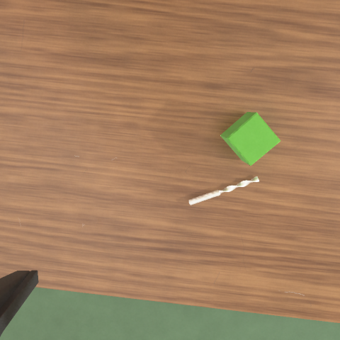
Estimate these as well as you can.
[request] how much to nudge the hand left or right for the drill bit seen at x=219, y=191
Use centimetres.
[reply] right: 5 cm
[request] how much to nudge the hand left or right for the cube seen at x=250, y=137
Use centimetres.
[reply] right: 7 cm
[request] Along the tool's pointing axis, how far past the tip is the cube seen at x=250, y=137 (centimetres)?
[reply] about 16 cm
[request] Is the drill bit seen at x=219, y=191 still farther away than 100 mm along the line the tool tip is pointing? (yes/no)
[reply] yes
